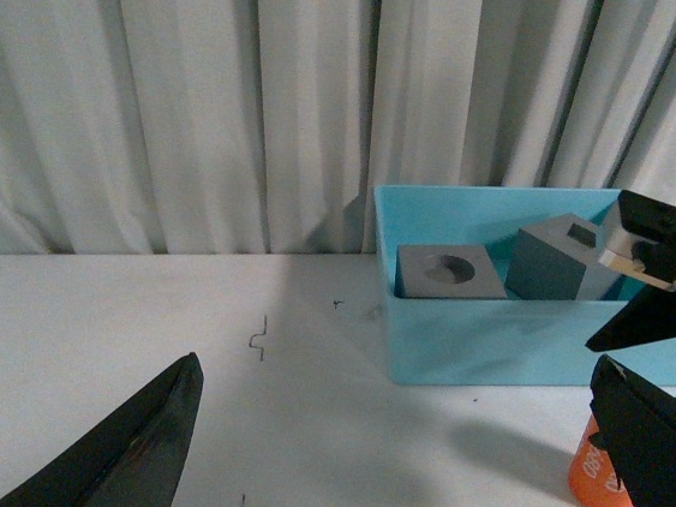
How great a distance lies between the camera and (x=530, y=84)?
1.707 ft

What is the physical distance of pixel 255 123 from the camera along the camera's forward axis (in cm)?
53.5

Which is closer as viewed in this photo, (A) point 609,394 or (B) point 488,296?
(A) point 609,394

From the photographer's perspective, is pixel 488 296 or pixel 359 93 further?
pixel 359 93

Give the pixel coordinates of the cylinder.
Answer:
(602, 484)

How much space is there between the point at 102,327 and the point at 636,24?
634 mm

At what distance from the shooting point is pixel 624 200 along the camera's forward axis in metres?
0.278

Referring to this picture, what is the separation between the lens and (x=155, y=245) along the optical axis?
0.635 metres

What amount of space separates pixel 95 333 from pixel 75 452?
1.599 ft

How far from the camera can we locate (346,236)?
0.619m

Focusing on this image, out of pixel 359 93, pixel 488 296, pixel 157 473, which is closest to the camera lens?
pixel 157 473

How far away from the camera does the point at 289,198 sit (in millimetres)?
584

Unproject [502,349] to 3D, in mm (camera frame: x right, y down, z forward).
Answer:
(141, 82, 407)

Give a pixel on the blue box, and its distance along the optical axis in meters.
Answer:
[500,338], 0.399 meters

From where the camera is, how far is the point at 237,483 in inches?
14.03

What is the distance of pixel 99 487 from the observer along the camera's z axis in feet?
0.218

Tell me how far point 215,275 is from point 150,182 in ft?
0.447

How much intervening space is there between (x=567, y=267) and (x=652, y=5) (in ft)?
0.886

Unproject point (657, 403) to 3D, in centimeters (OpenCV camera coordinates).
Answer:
(5.6, 2.6, 8.2)
